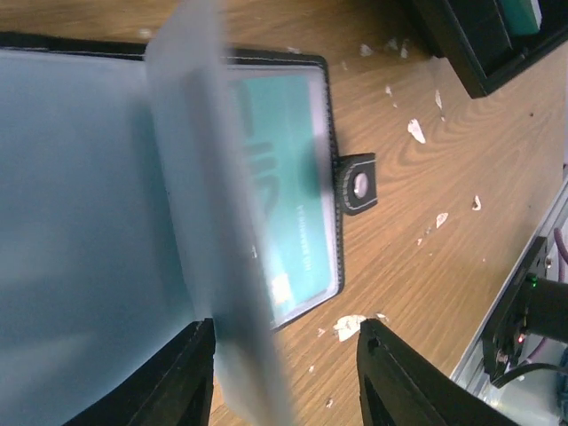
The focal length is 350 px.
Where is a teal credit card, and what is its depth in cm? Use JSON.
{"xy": [275, 110], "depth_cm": 11.9}
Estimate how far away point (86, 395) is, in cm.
9.5
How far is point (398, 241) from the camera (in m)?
0.20
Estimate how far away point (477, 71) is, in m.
0.17
